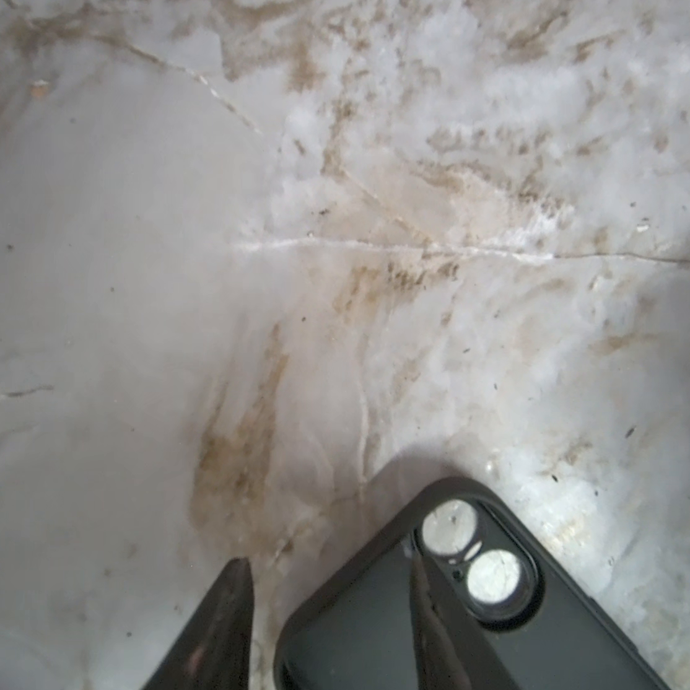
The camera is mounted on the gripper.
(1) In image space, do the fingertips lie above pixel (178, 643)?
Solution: Yes.
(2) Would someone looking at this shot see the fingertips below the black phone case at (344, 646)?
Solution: No.
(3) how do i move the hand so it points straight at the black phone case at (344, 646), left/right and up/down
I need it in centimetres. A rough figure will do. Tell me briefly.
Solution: The offset is 0 cm right and 3 cm down.
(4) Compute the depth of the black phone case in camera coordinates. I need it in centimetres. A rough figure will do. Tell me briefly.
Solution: I'd estimate 11 cm.
